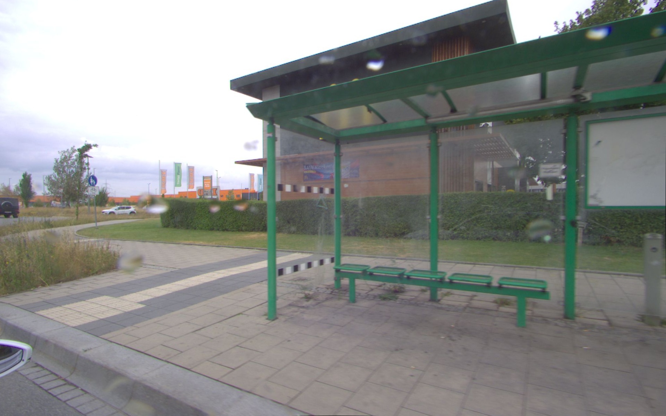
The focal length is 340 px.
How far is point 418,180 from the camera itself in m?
17.2

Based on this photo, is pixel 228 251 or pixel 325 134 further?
pixel 228 251

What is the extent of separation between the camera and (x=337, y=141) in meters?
5.21

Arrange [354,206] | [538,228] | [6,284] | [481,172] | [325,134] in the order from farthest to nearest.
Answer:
[354,206] → [538,228] → [6,284] → [325,134] → [481,172]

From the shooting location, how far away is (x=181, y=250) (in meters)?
10.2

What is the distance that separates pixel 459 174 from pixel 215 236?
1151 cm

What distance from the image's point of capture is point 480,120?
13.5ft

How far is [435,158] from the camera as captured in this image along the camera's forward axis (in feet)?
14.6

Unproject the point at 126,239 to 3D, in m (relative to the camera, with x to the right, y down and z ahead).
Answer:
(-8.29, 0.97, 13.66)

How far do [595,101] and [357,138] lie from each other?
9.16 ft

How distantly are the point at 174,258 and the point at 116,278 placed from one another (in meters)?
2.09

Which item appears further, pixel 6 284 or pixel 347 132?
pixel 6 284

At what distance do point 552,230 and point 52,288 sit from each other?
11.4 m

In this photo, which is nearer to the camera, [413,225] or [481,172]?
[481,172]

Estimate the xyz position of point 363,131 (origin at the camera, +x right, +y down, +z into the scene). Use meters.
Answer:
(0.43, -1.13, 4.86)

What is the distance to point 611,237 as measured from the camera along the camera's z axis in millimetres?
8477

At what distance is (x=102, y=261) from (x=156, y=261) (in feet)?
3.76

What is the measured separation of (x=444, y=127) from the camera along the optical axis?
4468 mm

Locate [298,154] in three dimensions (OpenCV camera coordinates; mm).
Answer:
(-2051, -3375, 20102)

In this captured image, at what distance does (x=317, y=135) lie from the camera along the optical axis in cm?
490

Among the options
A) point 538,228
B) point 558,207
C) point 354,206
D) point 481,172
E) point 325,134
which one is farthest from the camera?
point 354,206

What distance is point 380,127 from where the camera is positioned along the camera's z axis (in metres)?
4.75

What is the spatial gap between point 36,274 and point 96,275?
95 centimetres
